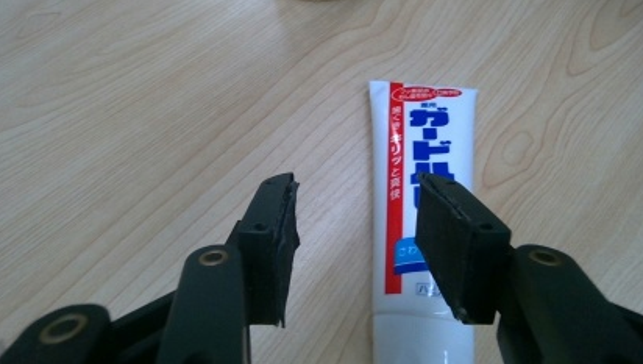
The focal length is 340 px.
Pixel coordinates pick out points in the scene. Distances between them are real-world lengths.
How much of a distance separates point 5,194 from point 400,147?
0.21 m

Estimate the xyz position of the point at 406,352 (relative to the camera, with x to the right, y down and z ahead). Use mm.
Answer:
(34, 68, 135)

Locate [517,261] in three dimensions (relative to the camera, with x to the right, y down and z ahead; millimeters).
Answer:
(39, 16, 67)

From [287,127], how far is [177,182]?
67 mm

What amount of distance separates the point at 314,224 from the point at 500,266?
0.358ft

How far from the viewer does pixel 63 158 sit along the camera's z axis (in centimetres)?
18.8

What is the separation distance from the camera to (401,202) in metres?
0.14

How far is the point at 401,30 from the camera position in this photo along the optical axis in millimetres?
219

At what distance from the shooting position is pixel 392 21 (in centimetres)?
22.2

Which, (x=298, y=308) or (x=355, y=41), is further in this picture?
(x=355, y=41)

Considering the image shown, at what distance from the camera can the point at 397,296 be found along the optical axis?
0.446 ft

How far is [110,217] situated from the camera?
175 millimetres

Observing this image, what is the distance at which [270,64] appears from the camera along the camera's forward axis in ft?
0.69

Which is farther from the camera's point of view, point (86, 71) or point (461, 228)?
point (86, 71)

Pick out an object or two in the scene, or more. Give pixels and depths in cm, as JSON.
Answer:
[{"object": "tube", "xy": [422, 127], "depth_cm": 16.8}]

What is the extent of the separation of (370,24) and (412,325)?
183 millimetres

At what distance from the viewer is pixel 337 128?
0.19 metres

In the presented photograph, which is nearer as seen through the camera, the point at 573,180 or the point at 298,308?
the point at 298,308
